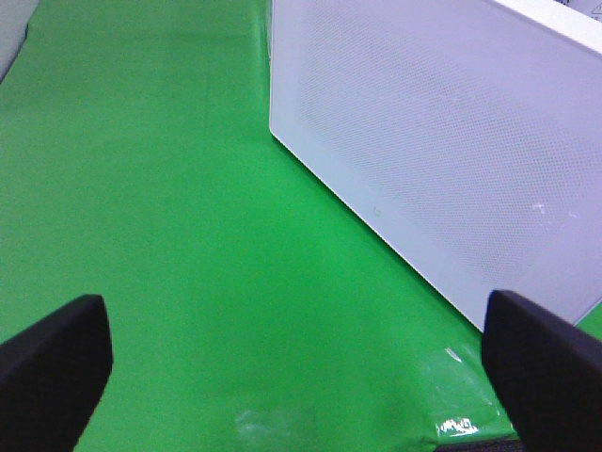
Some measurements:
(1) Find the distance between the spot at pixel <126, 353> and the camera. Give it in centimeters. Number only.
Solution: 35.0
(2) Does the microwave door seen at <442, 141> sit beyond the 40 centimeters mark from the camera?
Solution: no
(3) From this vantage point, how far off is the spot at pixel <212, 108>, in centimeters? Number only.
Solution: 54.6
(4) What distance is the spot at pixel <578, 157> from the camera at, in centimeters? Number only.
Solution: 24.2
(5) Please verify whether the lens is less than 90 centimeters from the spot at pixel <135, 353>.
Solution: yes
